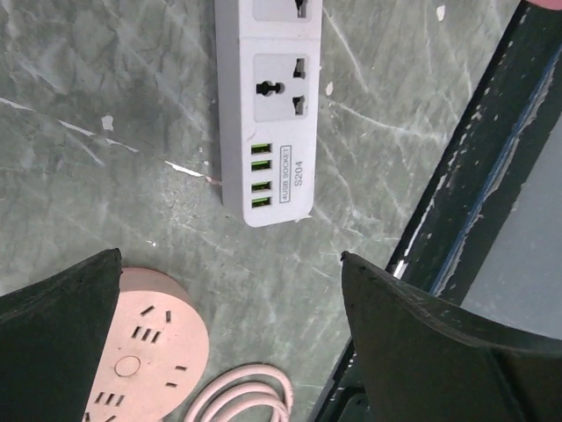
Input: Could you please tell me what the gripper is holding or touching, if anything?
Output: The gripper does not appear to be holding anything.
Input: What's the depth to the table at column 230, row 259? Round it.
Output: 26 centimetres.
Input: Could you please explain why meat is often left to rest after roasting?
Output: Resting helps the meat keep more of its juices when it is cut.
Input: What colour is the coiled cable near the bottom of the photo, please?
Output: Pale pink
Input: distance from camera to point column 309, row 51? Round it.
Output: 21 centimetres.
Input: Which is nearest the camera out of point column 528, row 31 and the round pink socket hub at column 147, row 352?
Output: The round pink socket hub at column 147, row 352.
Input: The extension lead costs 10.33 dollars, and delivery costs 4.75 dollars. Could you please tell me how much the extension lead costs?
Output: 10.33 dollars
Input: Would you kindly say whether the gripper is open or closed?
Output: It is open
